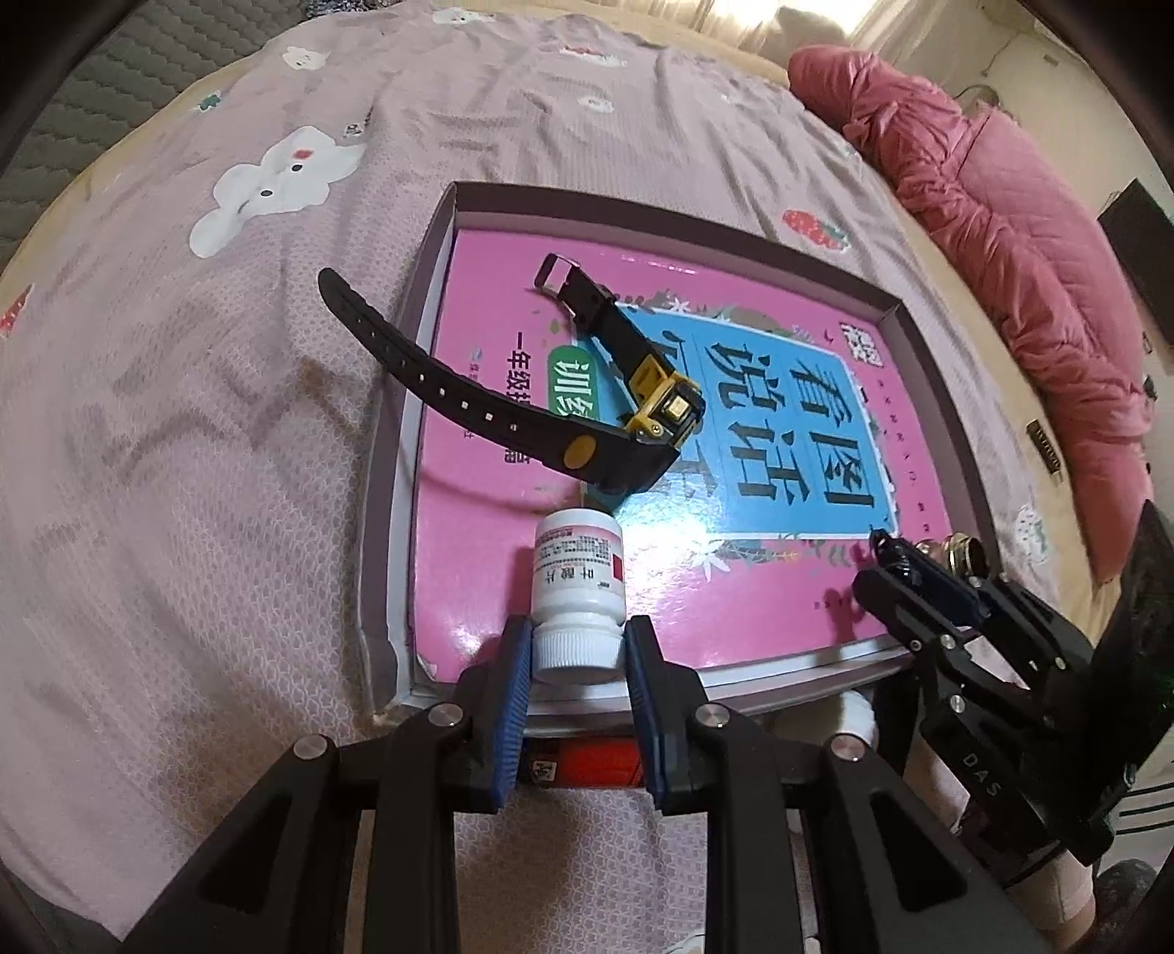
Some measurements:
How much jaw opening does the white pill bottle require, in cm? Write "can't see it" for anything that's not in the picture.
Roughly 2.5 cm
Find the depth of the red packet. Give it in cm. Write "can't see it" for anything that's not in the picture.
Roughly 13.6 cm
